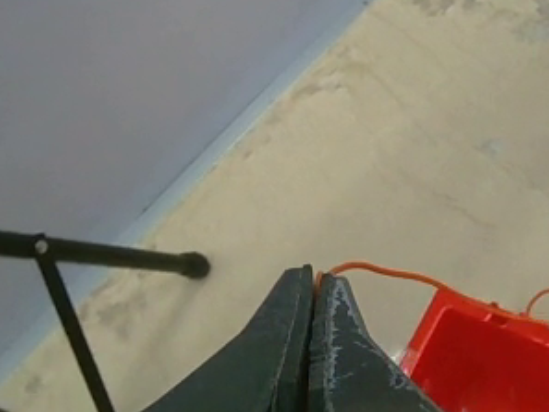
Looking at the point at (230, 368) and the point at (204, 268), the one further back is the point at (204, 268).
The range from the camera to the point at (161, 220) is 56 cm.
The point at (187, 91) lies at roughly 57 cm from the camera.
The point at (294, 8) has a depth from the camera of 60 cm.
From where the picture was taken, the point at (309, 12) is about 61 cm away.
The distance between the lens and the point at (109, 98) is 54 cm.
